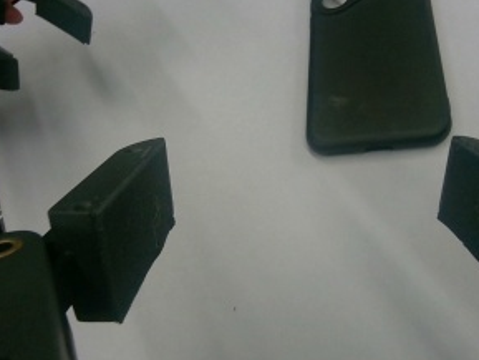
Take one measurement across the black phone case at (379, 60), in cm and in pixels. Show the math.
True size: about 7.6 cm
Endpoints: (310, 60), (440, 60)
Apparent size = 440 - 310 = 130 px
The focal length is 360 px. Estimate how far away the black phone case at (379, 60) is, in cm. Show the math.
Depth = focal length * true size / apparent size = 360 * 7.6 / 130 = 21.0 cm
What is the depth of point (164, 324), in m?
0.192
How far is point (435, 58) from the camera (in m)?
0.204
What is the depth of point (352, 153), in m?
0.201
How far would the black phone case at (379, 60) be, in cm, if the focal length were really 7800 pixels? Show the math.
Depth = focal length * true size / apparent size = 7800 * 7.6 / 130 = 456.0 cm
